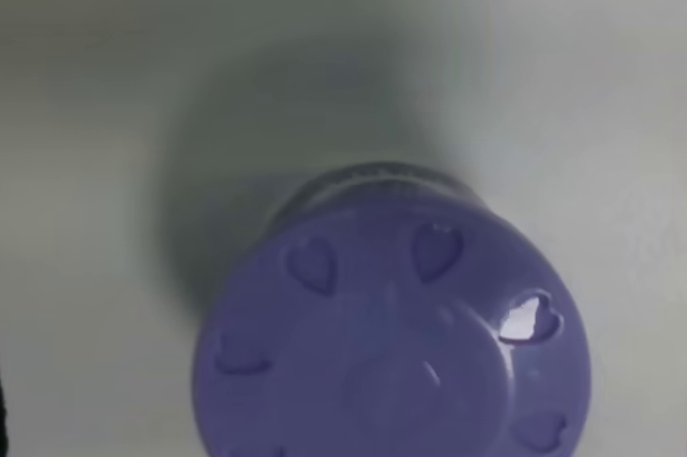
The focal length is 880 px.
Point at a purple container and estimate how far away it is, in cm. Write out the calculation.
Pixel: (395, 360)
Edge pixels: (200, 339), (585, 339)
Apparent size = 585 - 200 = 385 px
True size ≈ 6.8 cm
Distance = focal length × true size / apparent size = 880 × 6.8 / 385 = 15.5 cm
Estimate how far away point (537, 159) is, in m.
0.21
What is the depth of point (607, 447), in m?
0.22
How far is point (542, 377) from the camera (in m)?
0.16
